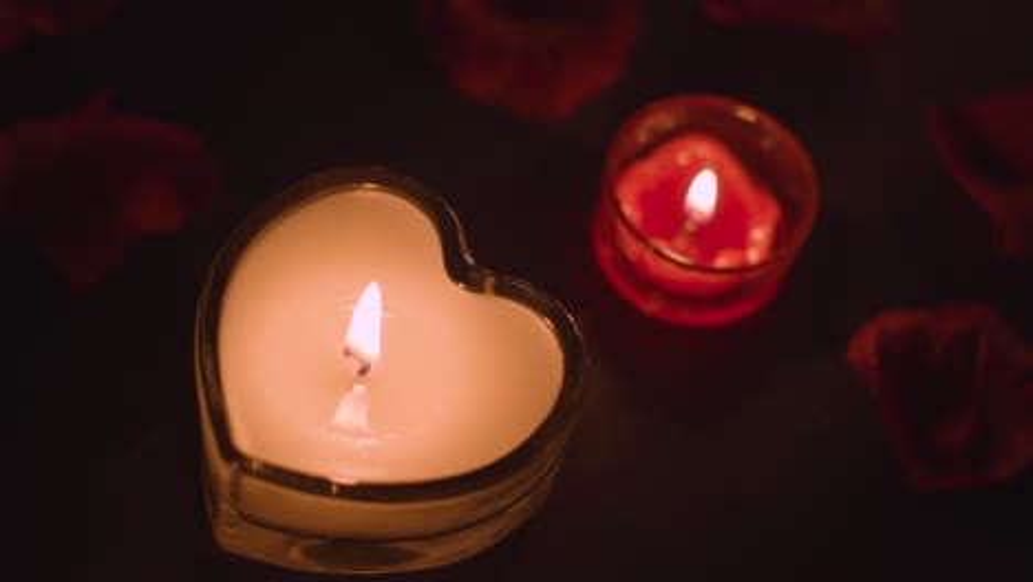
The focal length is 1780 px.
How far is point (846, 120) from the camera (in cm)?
41.7
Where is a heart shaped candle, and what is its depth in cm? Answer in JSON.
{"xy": [374, 382], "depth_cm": 36.1}
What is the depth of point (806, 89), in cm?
42.0
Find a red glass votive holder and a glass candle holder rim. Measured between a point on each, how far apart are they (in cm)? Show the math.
Red glass votive holder: at (703, 208), depth: about 38.7 cm
Glass candle holder rim: at (455, 272), depth: about 35.8 cm
Offset across the image: about 5.5 cm
Depth offset = 38.7 - 35.8 = 2.9 cm
Straight-line distance = sqrt(offset across the image^2 + depth offset^2) = sqrt(5.5^2 + 2.9^2) = 6.2 cm
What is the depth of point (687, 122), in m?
0.41
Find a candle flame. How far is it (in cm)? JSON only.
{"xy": [365, 329], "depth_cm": 35.0}
